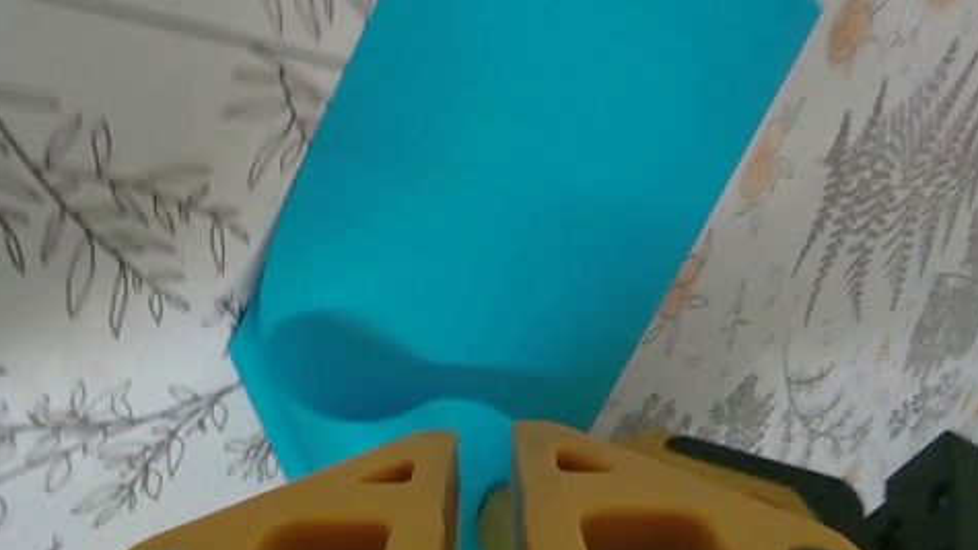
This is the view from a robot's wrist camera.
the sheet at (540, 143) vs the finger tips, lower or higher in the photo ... higher
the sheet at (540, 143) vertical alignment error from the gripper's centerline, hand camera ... up 0.6 inches
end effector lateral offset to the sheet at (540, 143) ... right 0.4 inches
